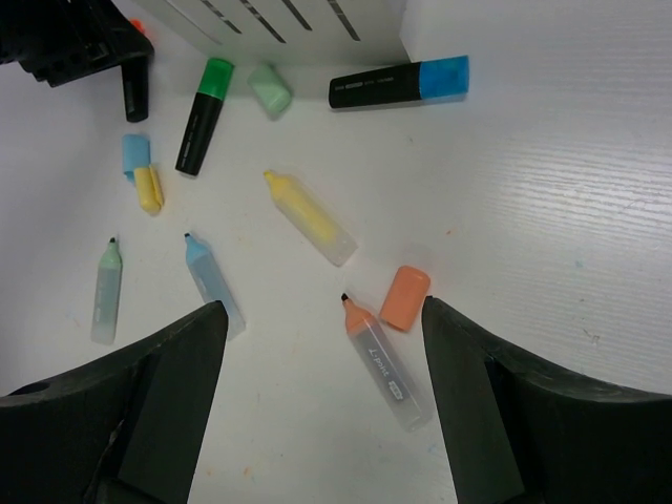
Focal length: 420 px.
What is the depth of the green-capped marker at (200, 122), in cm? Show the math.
Physical size ≈ 10.5 cm
Edge pixels: (184, 173), (222, 60)
Size in the image = sqrt((222 - 184)^2 + (173 - 60)^2) = 119 px
Distance = focal length * physical size / size in the image = 420 * 10.5 / 119 = 37.1 cm
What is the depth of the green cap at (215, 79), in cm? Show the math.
Physical size ≈ 3.4 cm
Edge pixels: (210, 96), (222, 60)
Size in the image = sqrt((222 - 210)^2 + (96 - 60)^2) = 38 px
Distance = focal length * physical size / size in the image = 420 * 3.4 / 38 = 37.6 cm
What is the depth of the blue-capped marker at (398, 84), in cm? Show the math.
Physical size ≈ 10.4 cm
Edge pixels: (329, 95), (468, 74)
Size in the image = sqrt((468 - 329)^2 + (95 - 74)^2) = 141 px
Distance = focal length * physical size / size in the image = 420 * 10.4 / 141 = 31.0 cm
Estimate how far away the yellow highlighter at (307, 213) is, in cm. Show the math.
Physical size ≈ 2.7 cm
Edge pixels: (295, 226), (319, 203)
Size in the image = sqrt((319 - 295)^2 + (226 - 203)^2) = 33 px
Distance = focal length * physical size / size in the image = 420 * 2.7 / 33 = 34.4 cm
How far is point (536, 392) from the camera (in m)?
0.068
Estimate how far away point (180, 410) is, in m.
0.106
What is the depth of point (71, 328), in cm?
43.0
